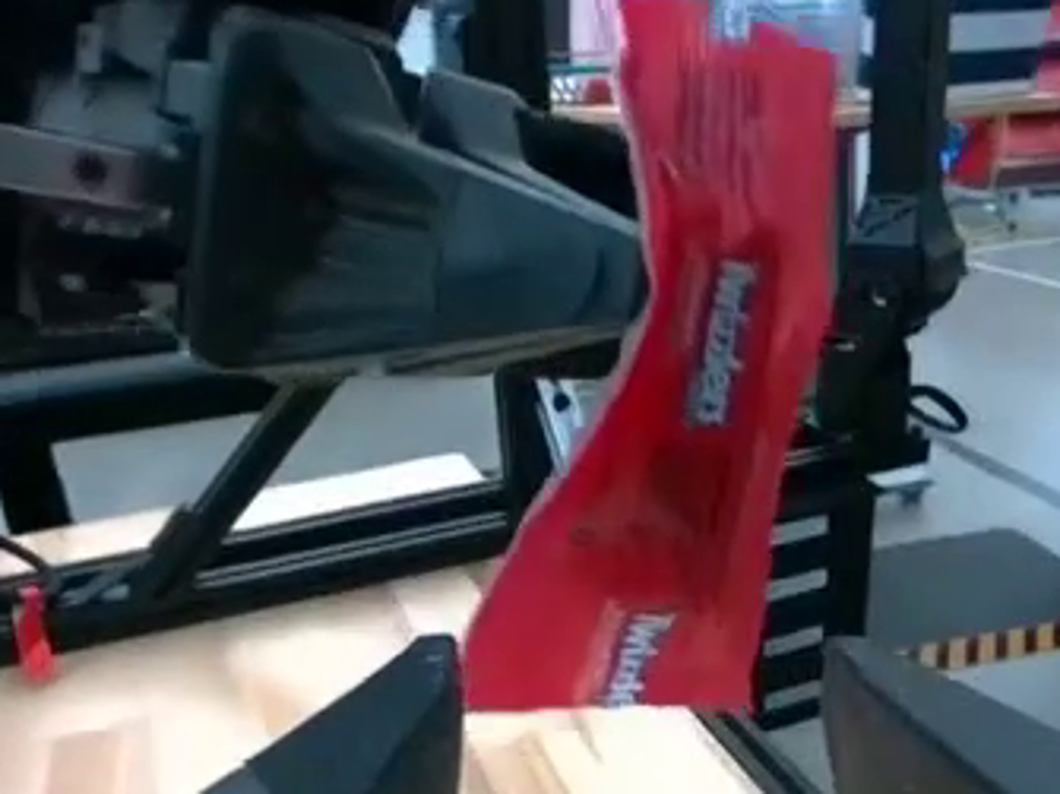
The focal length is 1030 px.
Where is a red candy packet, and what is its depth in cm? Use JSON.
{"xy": [618, 621], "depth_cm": 17.1}
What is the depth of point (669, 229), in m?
0.145
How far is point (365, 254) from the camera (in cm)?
17.1
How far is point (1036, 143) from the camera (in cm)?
473.0
